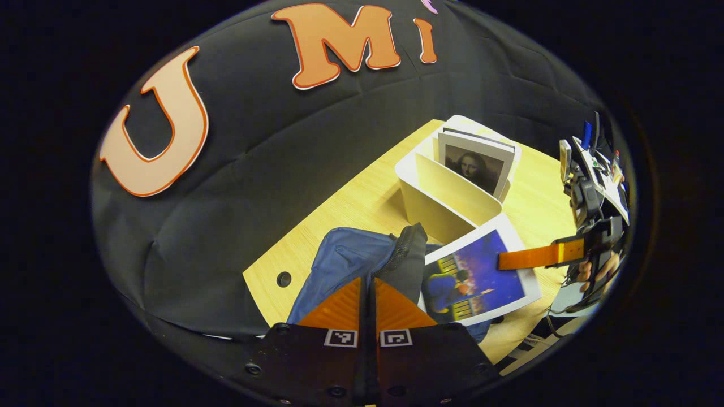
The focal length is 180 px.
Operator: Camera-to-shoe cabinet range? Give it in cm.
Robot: not in frame
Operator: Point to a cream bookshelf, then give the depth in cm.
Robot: (447, 198), 42.2 centimeters
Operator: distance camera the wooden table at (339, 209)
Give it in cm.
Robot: 56.1 centimeters
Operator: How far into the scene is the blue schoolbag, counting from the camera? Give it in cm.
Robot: 35.3 centimeters
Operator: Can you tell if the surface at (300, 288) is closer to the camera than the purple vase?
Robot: no purple vase in this image
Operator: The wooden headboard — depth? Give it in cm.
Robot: no wooden headboard in view
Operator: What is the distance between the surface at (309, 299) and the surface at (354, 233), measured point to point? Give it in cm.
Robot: 18.4 centimeters
